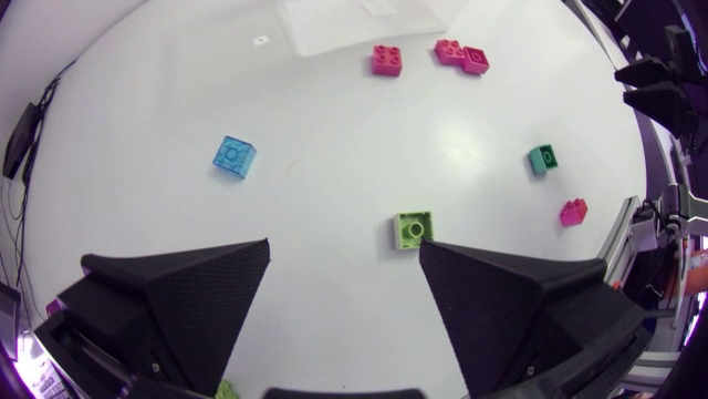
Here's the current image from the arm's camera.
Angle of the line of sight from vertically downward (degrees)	12
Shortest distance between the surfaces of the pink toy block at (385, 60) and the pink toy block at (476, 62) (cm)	9.1
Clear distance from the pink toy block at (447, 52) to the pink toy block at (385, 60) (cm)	5.9
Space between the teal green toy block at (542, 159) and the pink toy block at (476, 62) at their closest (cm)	12.0
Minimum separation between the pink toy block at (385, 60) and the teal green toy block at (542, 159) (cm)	19.1
